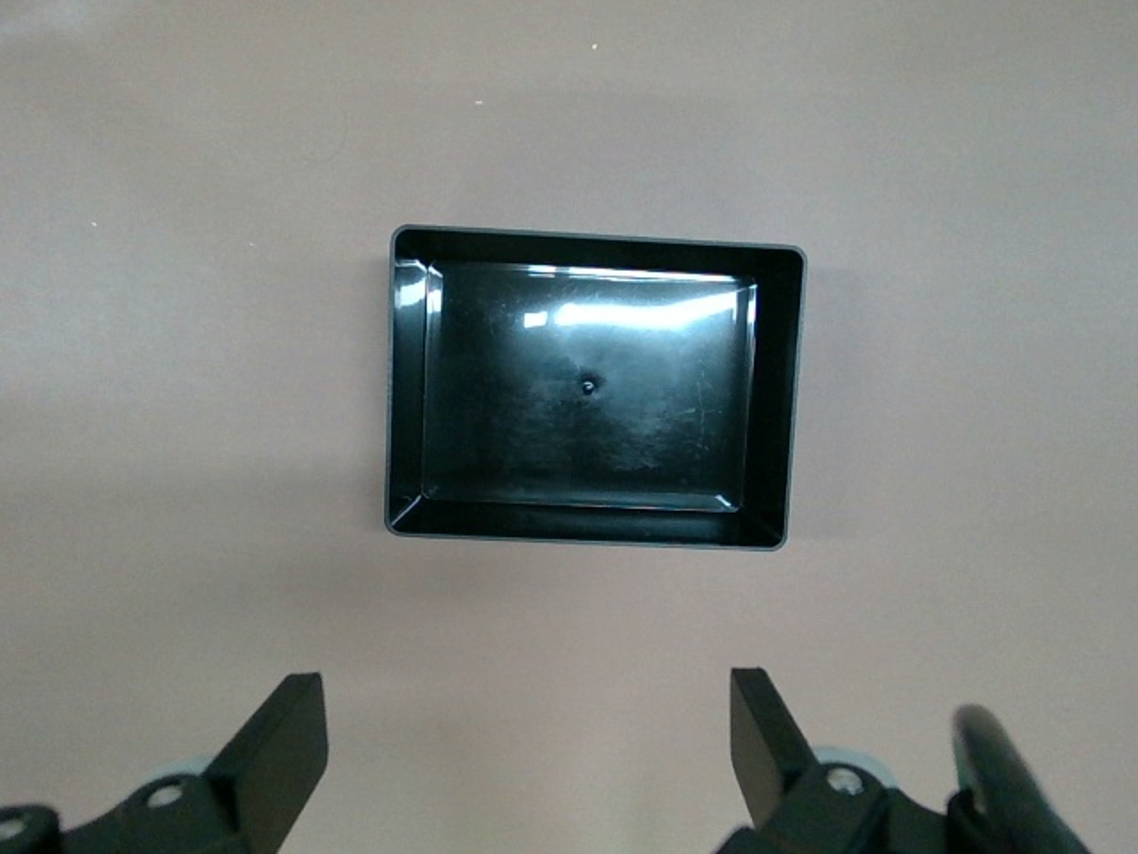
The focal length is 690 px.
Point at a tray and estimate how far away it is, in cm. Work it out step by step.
Position in the image: (594, 386)
Edges: (389, 379), (792, 396)
Span in pixels = sqrt((792 - 389)**2 + (396 - 379)**2) = 403 px
Physical span ~ 33.9 cm
Depth = focal length * physical span / span in pixels = 690 * 33.9 / 403 = 58.0 cm
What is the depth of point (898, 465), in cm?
65.3
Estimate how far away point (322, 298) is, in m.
0.632
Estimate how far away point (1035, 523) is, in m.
0.659
